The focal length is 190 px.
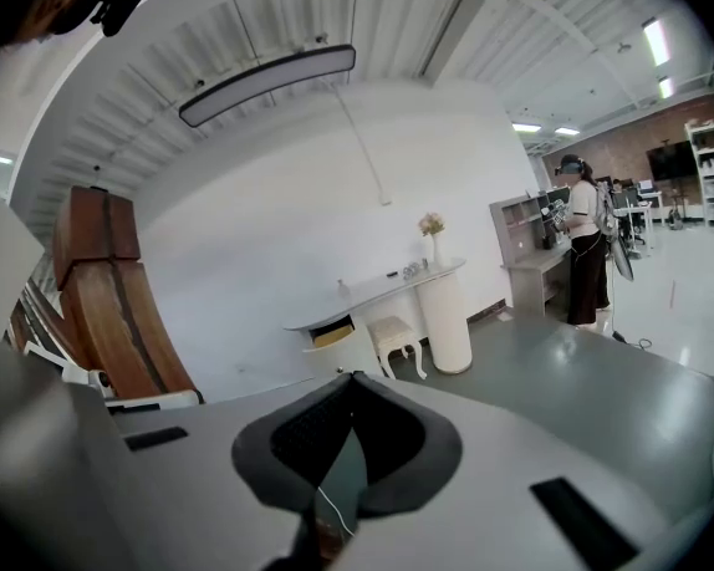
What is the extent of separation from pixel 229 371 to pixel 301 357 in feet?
2.447

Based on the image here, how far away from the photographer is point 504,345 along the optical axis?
1.173 meters

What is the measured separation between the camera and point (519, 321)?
1329 mm

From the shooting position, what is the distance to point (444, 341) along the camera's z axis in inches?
45.07

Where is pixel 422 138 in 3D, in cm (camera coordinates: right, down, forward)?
(59.4, -131.8, 137.4)

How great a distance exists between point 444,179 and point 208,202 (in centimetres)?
208.5

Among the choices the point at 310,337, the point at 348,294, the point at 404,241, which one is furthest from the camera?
the point at 404,241

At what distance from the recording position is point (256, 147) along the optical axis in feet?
4.135

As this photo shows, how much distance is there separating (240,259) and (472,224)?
2032 millimetres

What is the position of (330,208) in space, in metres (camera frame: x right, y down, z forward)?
(-0.209, -0.603, 1.391)

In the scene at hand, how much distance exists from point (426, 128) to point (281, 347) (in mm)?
2356

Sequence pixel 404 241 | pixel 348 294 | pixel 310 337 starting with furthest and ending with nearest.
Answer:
pixel 404 241 → pixel 348 294 → pixel 310 337

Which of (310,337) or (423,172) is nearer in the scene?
(310,337)

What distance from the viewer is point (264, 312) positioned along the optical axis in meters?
1.446

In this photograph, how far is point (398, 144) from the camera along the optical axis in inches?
53.78

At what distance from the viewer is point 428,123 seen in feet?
4.455

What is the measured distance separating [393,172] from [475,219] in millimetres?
868

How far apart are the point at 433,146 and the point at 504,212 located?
2.948 ft

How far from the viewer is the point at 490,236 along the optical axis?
1544 millimetres

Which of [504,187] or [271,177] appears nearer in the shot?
[271,177]

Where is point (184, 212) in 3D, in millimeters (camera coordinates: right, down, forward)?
(-1556, -651, 1263)

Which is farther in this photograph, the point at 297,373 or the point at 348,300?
the point at 297,373

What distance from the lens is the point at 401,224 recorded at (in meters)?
1.455
